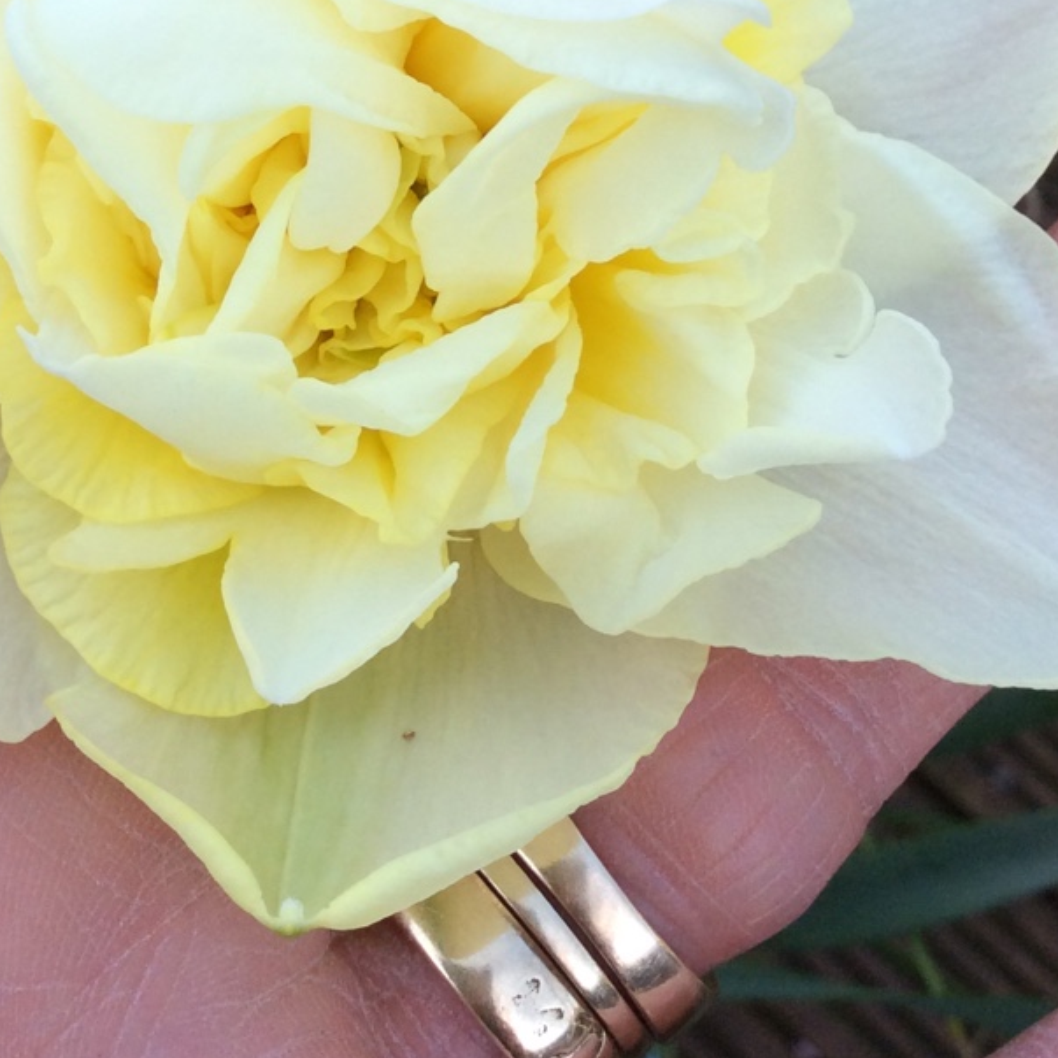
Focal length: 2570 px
- the white outer petal at column 399, row 755 camera depth: 16.3 centimeters
